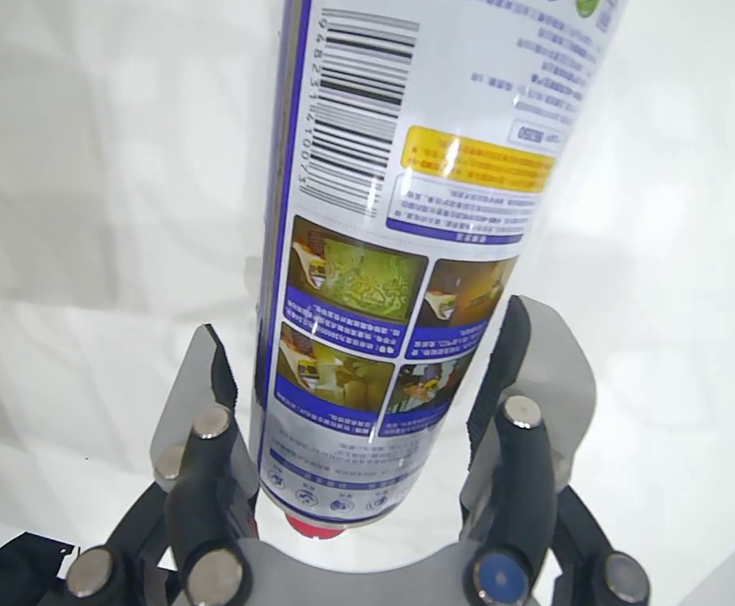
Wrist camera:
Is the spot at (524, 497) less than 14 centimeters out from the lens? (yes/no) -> Yes.
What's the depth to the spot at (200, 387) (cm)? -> 9
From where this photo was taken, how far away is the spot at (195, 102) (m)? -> 0.13
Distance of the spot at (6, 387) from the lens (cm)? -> 23
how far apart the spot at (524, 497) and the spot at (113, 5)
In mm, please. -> 179
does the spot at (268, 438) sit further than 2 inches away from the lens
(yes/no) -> Yes.
